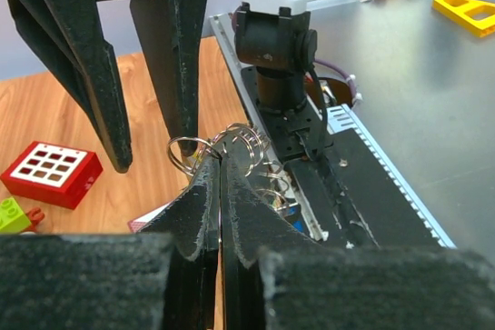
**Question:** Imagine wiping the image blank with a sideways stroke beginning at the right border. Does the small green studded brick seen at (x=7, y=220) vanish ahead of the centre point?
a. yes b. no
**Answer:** b

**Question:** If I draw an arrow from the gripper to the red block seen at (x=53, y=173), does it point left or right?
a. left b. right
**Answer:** a

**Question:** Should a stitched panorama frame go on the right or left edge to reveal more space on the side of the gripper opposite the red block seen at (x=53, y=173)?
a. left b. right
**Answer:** b

